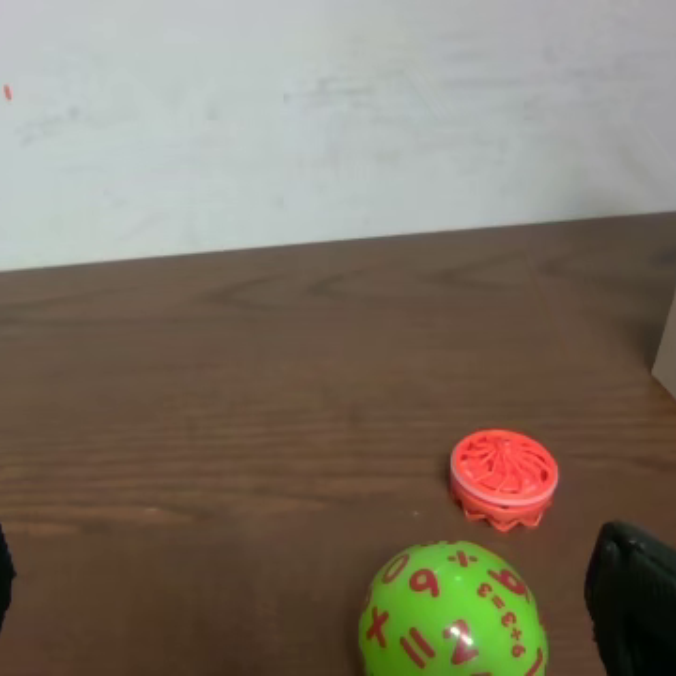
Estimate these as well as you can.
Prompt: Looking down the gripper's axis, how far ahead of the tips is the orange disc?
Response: 175 mm.

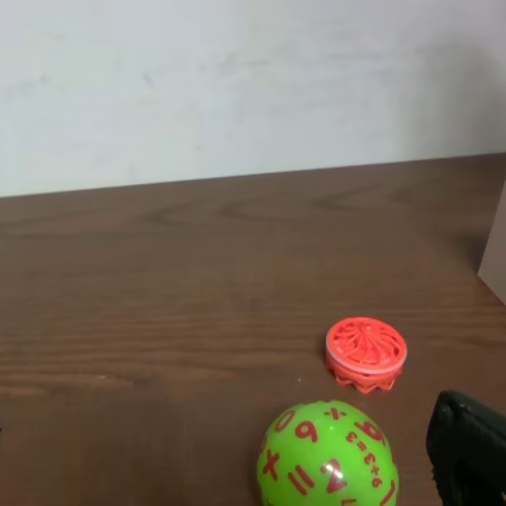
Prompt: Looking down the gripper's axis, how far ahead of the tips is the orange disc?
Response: 175 mm.

